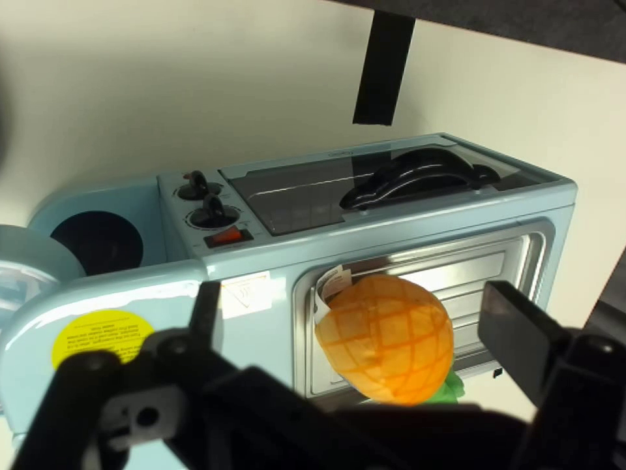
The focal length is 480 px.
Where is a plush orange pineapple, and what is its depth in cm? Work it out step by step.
Location: (383, 330)
Edge pixels: (338, 293), (443, 383)
Span in the image = √((443 − 338)² + (383 − 293)²) = 138 px
Real span ≈ 9.0 cm
Distance from the camera = focal length × real span / span in the image = 480 × 9.0 / 138 = 31.3 cm
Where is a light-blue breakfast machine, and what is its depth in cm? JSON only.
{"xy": [424, 209], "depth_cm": 34.1}
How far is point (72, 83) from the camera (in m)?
0.428
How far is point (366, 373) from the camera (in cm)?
30.9
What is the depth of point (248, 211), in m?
0.367
